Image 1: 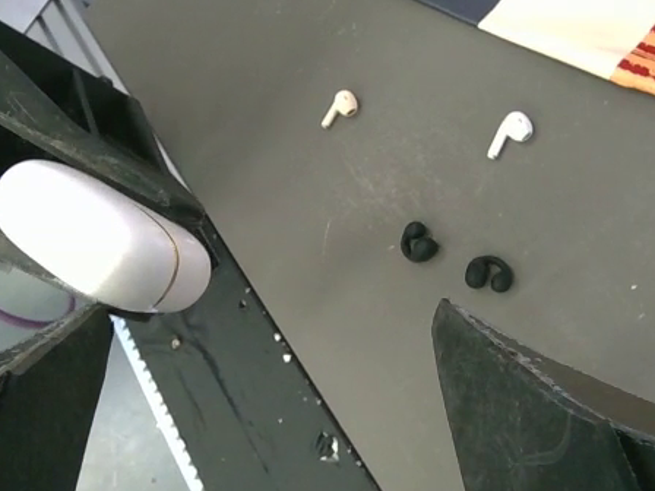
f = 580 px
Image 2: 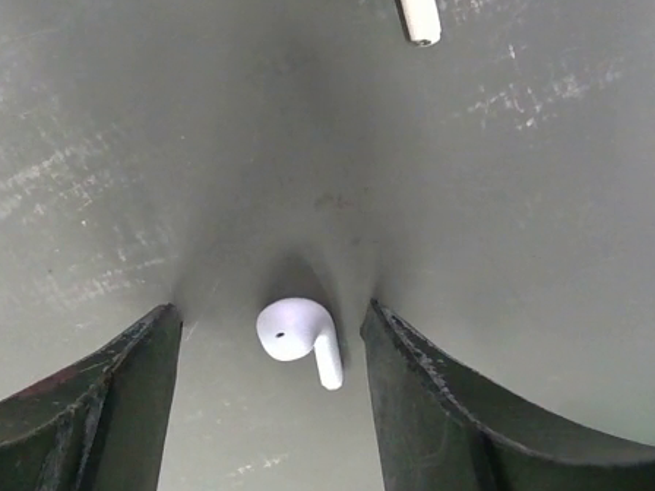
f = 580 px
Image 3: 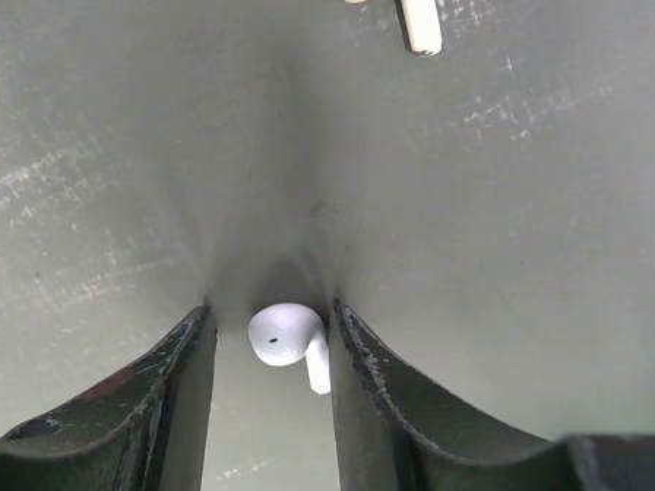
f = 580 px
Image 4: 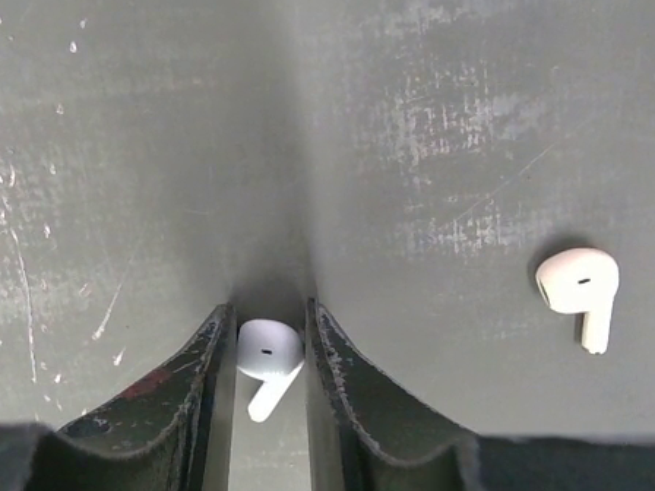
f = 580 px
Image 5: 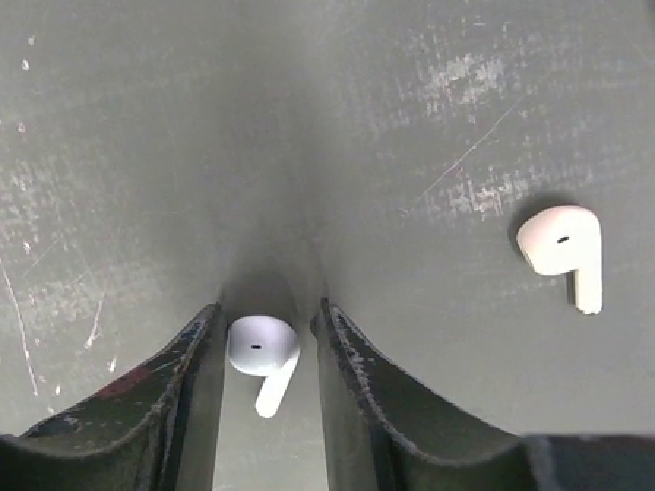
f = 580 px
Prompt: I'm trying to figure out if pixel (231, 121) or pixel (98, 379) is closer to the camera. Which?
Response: Pixel (231, 121) is the nearer one.

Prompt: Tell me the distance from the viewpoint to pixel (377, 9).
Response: Close to 125 mm.

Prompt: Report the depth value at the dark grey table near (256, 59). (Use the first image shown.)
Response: I'd estimate 472 mm.

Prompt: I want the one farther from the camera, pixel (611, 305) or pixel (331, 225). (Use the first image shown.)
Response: Farther: pixel (331, 225)

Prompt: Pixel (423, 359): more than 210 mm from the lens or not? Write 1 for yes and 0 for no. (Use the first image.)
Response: 1

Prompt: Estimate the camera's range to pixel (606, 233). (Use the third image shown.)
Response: It's roughly 143 mm from the lens.

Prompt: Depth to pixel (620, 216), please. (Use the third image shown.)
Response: Depth: 142 mm.

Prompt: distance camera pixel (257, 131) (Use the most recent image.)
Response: About 134 mm.

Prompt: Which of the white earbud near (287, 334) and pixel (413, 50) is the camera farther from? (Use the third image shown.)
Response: The white earbud near (287, 334) sits farther back.

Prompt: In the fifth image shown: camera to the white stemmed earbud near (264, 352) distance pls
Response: Approximately 147 mm.

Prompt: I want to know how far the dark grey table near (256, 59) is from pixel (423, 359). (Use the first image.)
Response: approx 277 mm

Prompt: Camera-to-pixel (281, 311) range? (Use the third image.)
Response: About 147 mm from the camera.

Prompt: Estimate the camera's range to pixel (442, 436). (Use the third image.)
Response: Looks like 72 mm.

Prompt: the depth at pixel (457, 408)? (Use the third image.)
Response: 86 mm, roughly.

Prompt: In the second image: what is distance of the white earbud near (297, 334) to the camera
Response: About 147 mm.

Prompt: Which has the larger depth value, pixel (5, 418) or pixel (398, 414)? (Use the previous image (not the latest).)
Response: My answer is pixel (5, 418).

